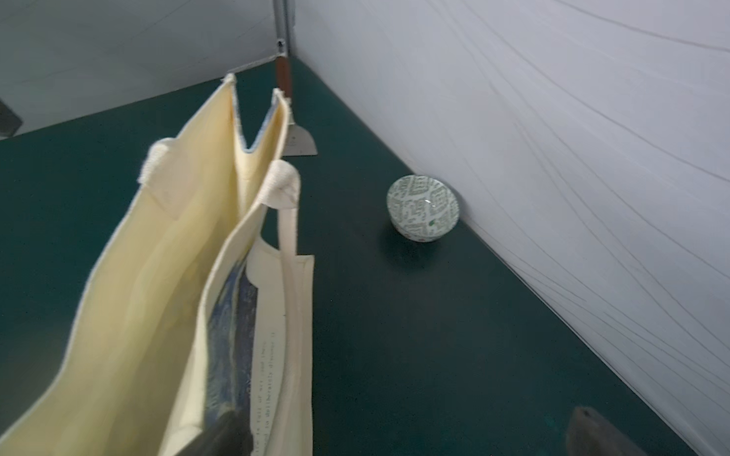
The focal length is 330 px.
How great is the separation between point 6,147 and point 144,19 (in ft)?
0.923

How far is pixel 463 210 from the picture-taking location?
2.034 ft

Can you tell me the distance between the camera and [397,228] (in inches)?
21.02

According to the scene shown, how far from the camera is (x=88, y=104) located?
2.137 feet

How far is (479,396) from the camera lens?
0.437 m

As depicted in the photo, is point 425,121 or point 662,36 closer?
point 662,36

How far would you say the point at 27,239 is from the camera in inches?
19.40

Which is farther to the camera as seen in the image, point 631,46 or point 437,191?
point 437,191

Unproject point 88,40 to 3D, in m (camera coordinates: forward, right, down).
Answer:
(0.590, -0.434, -0.275)

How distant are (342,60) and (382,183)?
0.278 metres

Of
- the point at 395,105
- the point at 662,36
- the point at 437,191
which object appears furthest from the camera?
the point at 395,105

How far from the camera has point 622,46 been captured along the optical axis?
33.2 centimetres

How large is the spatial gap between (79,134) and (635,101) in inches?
31.72

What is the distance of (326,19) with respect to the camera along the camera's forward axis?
0.710m

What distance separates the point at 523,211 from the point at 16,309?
68.8 cm

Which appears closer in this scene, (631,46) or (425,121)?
(631,46)

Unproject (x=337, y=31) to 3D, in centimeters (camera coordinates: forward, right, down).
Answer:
(69.8, -5.0, -36.9)

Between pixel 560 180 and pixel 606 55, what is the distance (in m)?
0.151

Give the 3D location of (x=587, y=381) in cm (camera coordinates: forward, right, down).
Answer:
(46.6, 34.1, 22.0)

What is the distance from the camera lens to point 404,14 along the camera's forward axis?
53.6cm

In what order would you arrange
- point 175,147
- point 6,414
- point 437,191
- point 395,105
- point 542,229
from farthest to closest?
point 395,105 → point 437,191 → point 542,229 → point 6,414 → point 175,147

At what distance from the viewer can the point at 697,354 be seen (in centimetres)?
37.6

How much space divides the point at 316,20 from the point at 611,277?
0.718 m
